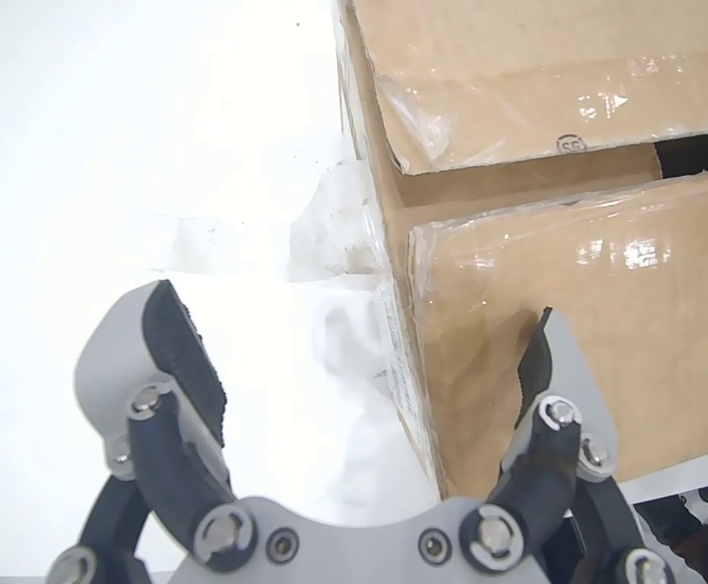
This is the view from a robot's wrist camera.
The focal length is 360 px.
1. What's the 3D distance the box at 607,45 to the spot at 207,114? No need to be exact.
0.28 metres or so.
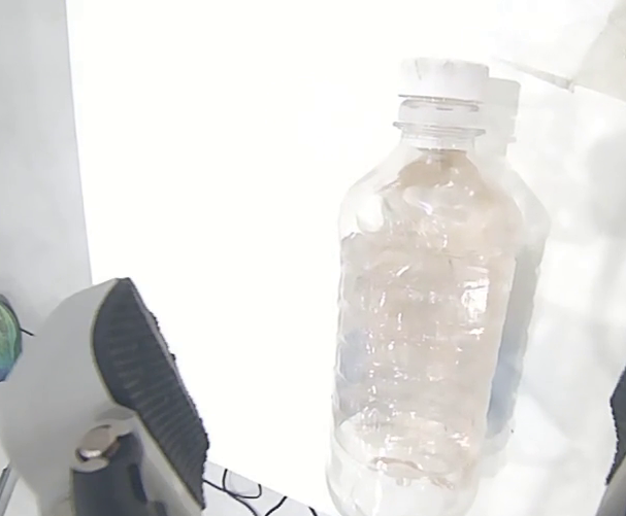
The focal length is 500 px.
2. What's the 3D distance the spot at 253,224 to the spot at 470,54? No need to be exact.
0.13 metres or so.
